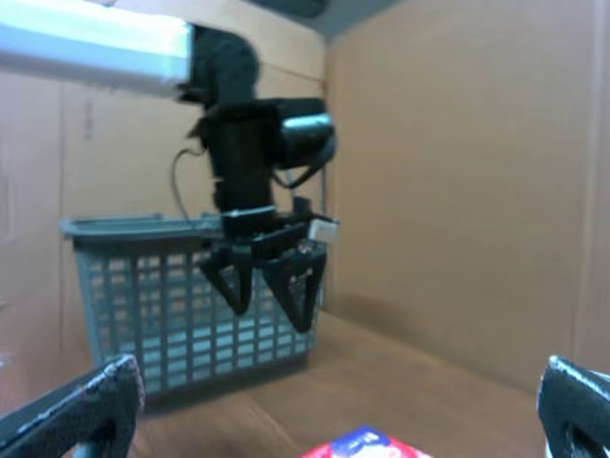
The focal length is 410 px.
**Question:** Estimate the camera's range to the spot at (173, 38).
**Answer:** 36 cm.

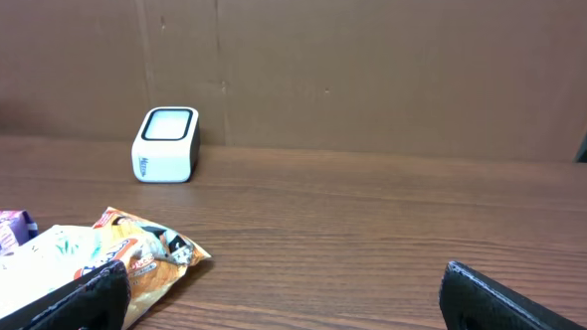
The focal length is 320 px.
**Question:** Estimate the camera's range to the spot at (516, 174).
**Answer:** 57 cm.

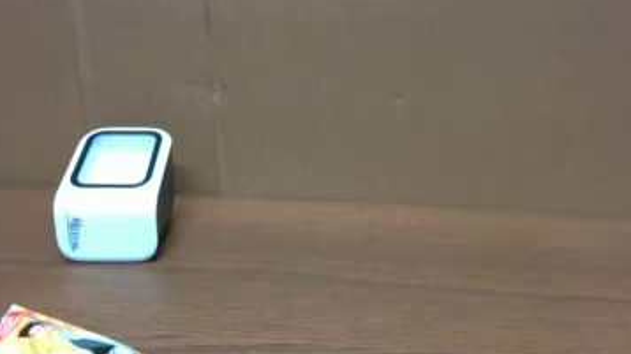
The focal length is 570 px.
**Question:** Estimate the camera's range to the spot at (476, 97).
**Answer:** 58 cm.

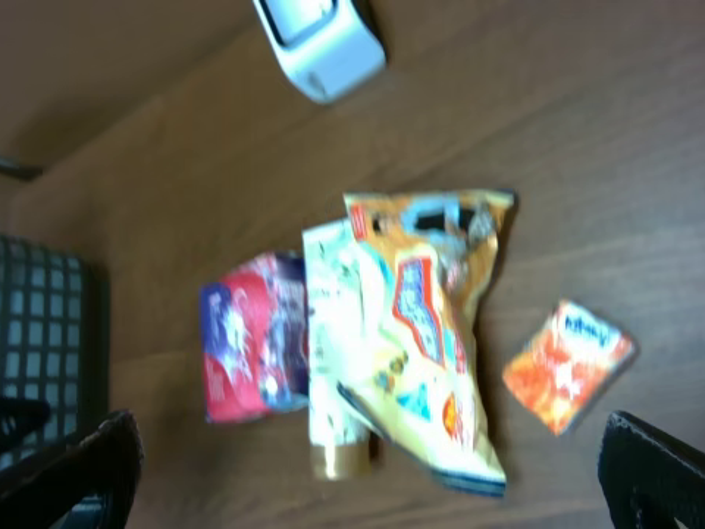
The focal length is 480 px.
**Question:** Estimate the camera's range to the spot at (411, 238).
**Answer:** 33 cm.

